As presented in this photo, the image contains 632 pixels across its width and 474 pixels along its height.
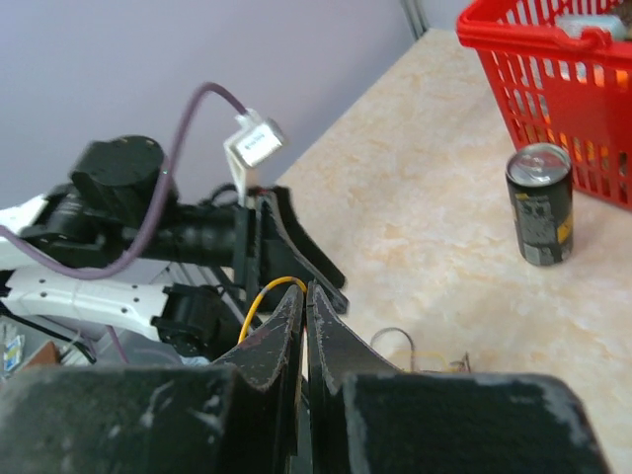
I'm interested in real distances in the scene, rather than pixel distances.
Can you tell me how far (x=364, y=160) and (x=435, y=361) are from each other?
0.400 meters

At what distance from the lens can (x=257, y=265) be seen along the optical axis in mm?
307

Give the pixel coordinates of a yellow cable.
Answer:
(257,298)

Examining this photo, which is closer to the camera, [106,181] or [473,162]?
[106,181]

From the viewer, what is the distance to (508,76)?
1.349ft

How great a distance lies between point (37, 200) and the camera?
37.9cm

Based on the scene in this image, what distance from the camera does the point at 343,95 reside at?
886 mm

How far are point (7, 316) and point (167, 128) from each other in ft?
1.428

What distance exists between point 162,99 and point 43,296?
389 millimetres

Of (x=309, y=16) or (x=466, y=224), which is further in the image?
(x=309, y=16)

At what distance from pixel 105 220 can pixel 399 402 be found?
1.147ft

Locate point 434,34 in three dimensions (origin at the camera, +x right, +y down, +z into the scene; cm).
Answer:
(26.4, -45.8, 85.2)

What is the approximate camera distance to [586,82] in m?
0.341

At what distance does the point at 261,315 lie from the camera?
0.319 metres

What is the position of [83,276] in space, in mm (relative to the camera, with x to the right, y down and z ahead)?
(-212, 33, 349)

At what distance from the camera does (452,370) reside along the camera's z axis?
441 millimetres

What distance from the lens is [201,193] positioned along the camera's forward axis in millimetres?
807

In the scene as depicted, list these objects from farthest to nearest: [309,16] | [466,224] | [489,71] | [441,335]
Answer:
[309,16] → [466,224] → [441,335] → [489,71]
